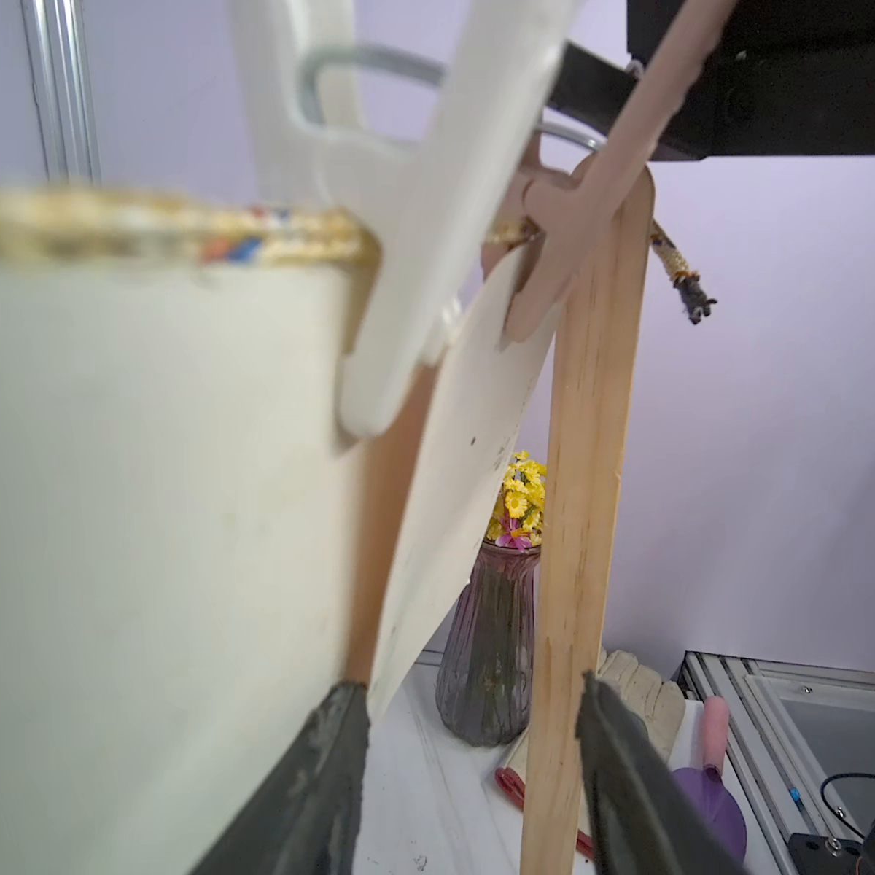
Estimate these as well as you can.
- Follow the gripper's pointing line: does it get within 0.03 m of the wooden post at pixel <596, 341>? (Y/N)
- N
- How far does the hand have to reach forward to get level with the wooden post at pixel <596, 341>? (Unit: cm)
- Approx. 9.9 cm
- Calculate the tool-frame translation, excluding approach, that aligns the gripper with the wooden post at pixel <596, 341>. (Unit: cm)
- 3.9 cm to the right, 3.8 cm up
